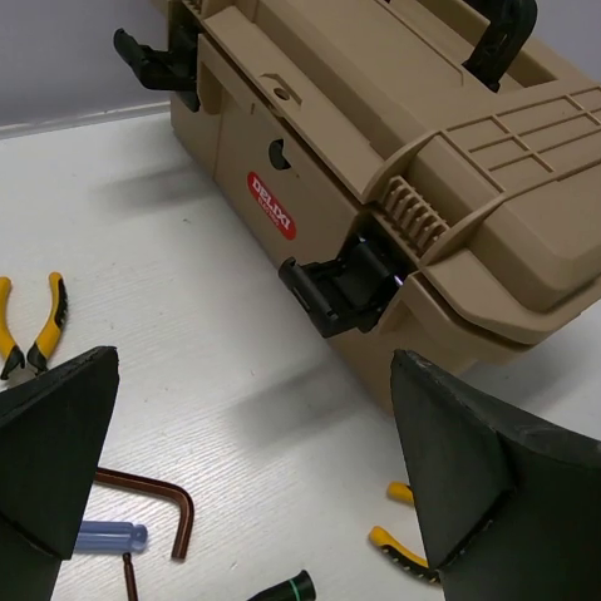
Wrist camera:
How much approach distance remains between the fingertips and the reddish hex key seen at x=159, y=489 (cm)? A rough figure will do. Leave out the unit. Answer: 4
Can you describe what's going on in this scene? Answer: A tan toolbox with black latches and a red label sits on a white surface. Several hand tools lie around it, including yellow-and-black pliers, brown hex keys and a tool with a blue handle. Two dark gripper fingers reach in from the lower left and lower right.
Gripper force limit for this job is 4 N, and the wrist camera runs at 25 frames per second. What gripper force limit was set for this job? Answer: The gripper force limit is set to 4 N.
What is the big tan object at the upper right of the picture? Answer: A toolbox
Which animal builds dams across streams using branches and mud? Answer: The beaver
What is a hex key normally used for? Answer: Turning bolts or screws with hexagonal sockets
